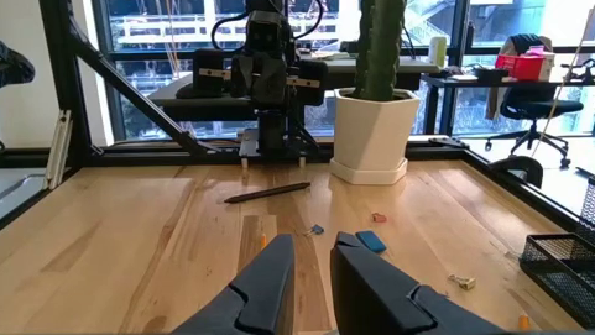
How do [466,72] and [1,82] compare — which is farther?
[466,72]

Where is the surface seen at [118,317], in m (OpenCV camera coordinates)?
(-0.162, 0.135, 0.350)

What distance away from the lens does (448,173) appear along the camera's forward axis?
2.407 feet

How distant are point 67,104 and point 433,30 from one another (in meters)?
3.31

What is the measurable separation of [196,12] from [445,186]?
10.015ft

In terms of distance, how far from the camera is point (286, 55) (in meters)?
0.58

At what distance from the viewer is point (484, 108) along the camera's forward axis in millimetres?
3528

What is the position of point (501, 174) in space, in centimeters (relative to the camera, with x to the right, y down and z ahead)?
(34.2, 1.3, 69.0)

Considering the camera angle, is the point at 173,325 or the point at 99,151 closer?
the point at 173,325

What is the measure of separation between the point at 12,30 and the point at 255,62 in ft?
9.87

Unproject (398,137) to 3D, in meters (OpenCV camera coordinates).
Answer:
(0.161, -0.047, 0.655)

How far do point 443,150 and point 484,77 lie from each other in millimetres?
2139

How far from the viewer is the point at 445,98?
134.86 inches

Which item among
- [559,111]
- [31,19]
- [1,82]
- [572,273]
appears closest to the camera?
[572,273]

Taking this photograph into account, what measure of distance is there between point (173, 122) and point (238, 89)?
22.9cm

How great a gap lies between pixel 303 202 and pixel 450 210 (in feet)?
0.70

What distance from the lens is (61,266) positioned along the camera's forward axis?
426 mm

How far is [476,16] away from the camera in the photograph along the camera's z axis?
3.46 m

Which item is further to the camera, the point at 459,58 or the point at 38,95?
the point at 459,58

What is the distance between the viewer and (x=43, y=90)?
2.87 metres

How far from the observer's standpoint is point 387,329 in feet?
0.21

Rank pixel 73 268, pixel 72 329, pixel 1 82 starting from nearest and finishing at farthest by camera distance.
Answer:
pixel 72 329 → pixel 73 268 → pixel 1 82

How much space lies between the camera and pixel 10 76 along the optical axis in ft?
3.61
